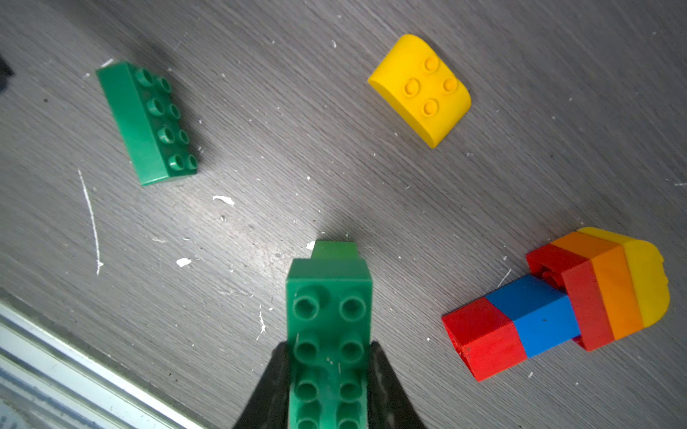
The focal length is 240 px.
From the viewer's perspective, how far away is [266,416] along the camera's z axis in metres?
0.062

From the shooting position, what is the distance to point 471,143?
0.168 meters

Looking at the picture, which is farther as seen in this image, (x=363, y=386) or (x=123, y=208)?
(x=123, y=208)

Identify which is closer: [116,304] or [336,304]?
[336,304]

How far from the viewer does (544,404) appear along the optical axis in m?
0.211

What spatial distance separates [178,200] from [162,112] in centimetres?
6.0

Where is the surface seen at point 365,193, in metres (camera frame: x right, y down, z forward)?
(0.024, -0.016, 0.176)

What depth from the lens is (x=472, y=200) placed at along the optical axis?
0.576 feet

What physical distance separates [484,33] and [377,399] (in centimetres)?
19.9

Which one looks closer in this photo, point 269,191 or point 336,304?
point 336,304

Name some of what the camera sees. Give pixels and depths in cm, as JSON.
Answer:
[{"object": "dark green eight-stud lego brick", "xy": [149, 122], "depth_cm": 14.0}, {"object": "yellow dome brick", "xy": [422, 89], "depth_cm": 14.3}]

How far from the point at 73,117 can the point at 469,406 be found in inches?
14.96

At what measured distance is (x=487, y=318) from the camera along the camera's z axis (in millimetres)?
170

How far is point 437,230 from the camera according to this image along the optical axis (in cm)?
18.0

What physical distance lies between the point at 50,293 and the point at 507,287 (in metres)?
0.369

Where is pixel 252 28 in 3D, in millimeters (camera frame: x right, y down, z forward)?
(-52, -114, 156)

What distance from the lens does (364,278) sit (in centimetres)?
8.3

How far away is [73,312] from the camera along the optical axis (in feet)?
0.664
